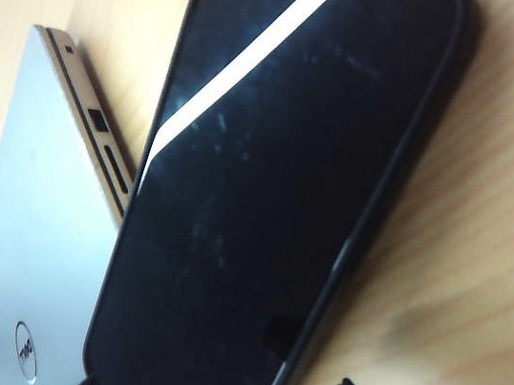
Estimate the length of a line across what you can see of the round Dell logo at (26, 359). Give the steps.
Real span ≈ 4.1 cm
Opposite edges: (22, 322), (29, 383)
Apparent span = √((29 − 22)² + (383 − 322)²) = 61 px
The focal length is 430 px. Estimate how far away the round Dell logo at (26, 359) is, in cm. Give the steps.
Distance from the camera = focal length × real span ÷ apparent span = 430 × 4.1 ÷ 61 = 28.9 cm
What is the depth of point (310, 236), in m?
0.104
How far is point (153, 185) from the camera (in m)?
0.140
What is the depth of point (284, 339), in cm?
11.0
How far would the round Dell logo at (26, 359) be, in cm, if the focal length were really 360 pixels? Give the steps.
Distance from the camera = focal length × real span ÷ apparent span = 360 × 4.1 ÷ 61 = 24.2 cm
